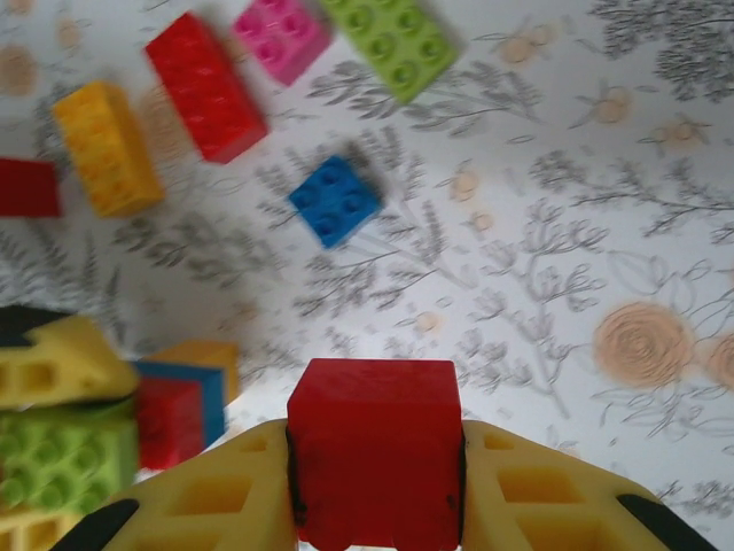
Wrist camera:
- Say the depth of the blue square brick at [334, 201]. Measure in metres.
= 0.204
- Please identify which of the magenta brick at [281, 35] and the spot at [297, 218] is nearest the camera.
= magenta brick at [281, 35]
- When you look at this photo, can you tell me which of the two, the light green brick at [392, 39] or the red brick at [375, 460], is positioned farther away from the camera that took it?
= light green brick
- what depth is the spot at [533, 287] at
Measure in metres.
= 0.206
